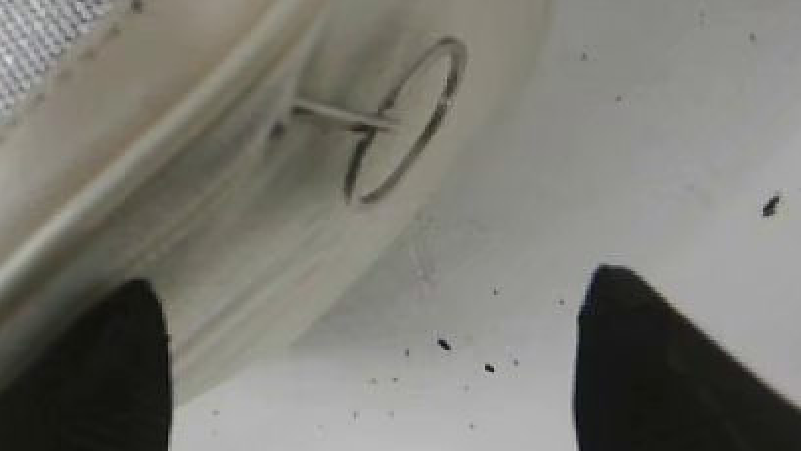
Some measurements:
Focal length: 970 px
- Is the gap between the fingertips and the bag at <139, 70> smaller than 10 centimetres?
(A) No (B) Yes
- B
